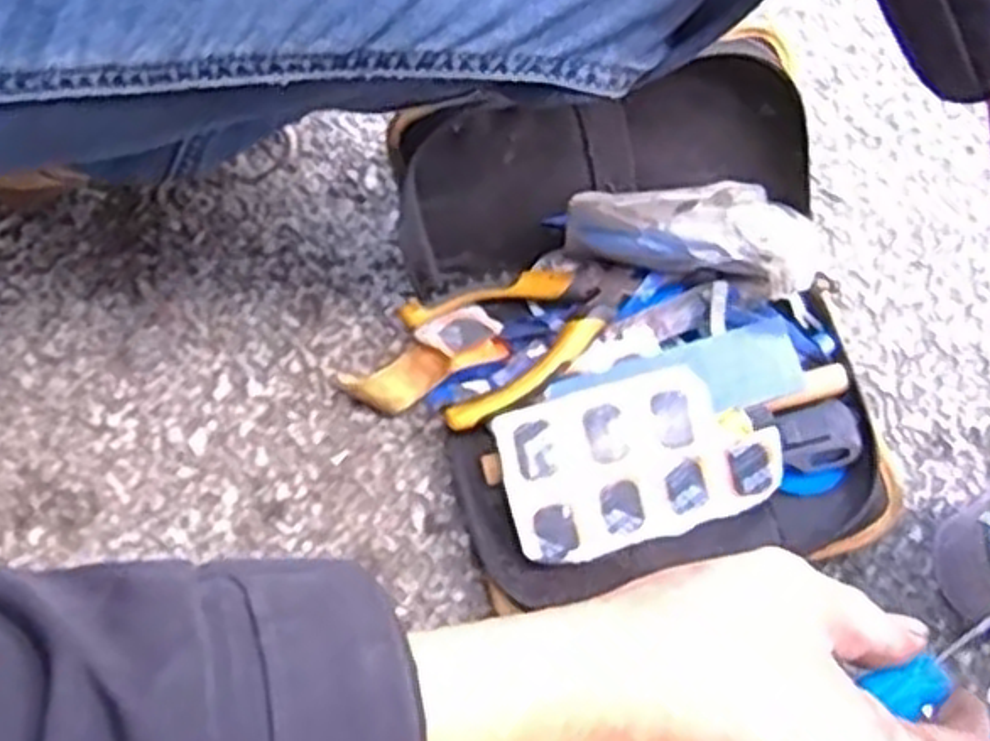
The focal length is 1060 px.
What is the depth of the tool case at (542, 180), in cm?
49.4
